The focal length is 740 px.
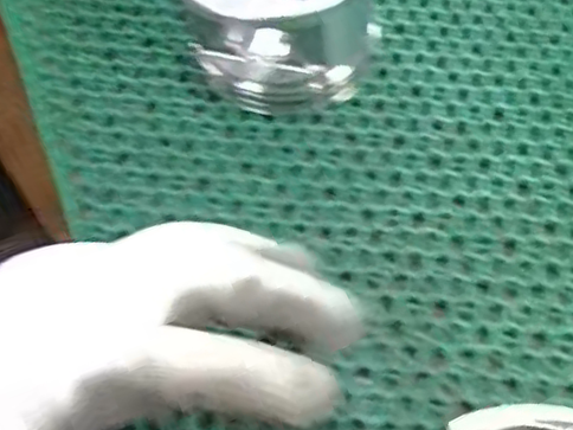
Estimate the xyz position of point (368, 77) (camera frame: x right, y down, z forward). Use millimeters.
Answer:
(43, -71, 374)

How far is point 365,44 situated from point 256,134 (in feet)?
0.239

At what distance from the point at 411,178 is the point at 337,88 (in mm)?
60

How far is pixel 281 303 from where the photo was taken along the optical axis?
0.745 feet

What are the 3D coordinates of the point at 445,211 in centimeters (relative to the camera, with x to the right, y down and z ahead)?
(7.4, -0.2, 33.7)

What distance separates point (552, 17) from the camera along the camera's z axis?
0.379 m

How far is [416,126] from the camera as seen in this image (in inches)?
14.09

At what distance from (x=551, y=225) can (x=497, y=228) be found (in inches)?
0.96

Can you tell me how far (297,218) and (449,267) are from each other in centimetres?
7.2

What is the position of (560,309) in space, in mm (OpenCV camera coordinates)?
(117, 40, 310)

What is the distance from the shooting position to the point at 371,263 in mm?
330

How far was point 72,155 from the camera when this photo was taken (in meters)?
0.374

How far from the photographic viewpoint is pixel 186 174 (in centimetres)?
36.2

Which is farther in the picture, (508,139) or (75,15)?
(75,15)

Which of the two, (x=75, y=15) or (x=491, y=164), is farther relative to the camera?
(x=75, y=15)

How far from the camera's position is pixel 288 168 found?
0.356 meters

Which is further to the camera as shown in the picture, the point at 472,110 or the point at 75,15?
the point at 75,15

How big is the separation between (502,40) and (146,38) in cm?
19.0

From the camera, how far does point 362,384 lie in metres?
0.309

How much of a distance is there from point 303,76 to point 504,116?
0.102m

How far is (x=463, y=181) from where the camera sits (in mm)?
342
